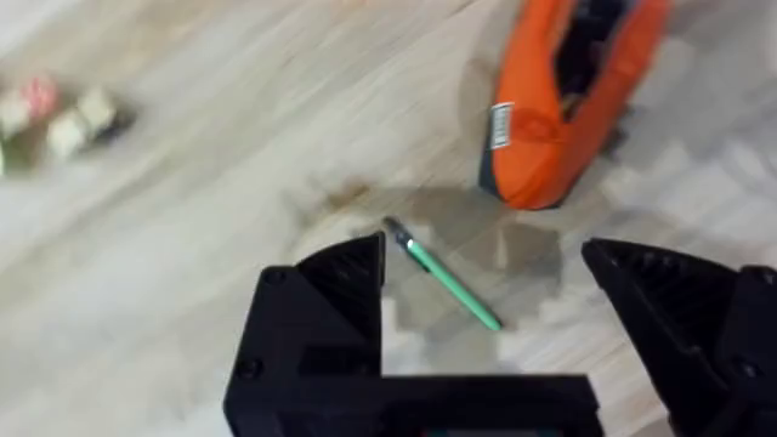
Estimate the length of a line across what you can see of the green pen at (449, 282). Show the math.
True size ≈ 14.3 cm
Opposite edges: (384, 218), (496, 329)
Size in pixels = sqrt((496 - 384)^2 + (329 - 218)^2) = 158 px
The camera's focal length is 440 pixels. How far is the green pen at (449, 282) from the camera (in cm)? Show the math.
Distance from the camera = focal length * true size / size in pixels = 440 * 14.3 / 158 = 39.8 cm
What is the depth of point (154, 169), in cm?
42.7
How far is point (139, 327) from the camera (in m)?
0.414
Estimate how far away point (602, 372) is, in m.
0.401
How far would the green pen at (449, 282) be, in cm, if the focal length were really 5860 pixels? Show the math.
Distance from the camera = focal length * true size / size in pixels = 5860 * 14.3 / 158 = 530.4 cm
